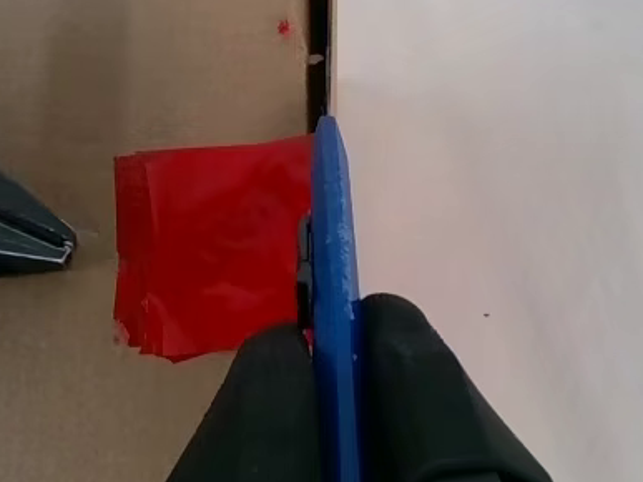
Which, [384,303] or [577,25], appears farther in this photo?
[577,25]

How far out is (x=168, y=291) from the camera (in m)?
0.128

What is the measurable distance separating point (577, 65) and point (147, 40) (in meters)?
0.134

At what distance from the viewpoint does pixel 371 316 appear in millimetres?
82

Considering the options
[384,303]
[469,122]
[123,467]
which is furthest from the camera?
[469,122]

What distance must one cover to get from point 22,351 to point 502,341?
0.124 meters

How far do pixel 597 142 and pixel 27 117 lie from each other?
0.159m

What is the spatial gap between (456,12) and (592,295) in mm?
103

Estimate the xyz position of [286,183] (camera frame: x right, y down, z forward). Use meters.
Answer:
(-0.007, -0.011, 0.131)

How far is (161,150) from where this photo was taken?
140 millimetres

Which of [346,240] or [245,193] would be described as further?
[245,193]

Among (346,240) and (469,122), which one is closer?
(346,240)

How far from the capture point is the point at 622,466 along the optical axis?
0.556ft

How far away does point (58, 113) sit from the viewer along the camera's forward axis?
0.151 meters

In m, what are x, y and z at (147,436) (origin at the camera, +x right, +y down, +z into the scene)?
(-0.033, 0.037, 0.120)

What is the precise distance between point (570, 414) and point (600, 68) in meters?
0.108

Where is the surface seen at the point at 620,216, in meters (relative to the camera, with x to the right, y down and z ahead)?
(0.086, -0.007, 0.192)

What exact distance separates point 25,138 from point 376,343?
0.110 metres

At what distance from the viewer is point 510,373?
7.14 inches

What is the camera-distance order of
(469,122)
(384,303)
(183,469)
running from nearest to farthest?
(183,469), (384,303), (469,122)

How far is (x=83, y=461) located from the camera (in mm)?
120

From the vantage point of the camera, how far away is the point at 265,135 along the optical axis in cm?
14.1

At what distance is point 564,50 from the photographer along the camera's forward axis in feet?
0.701
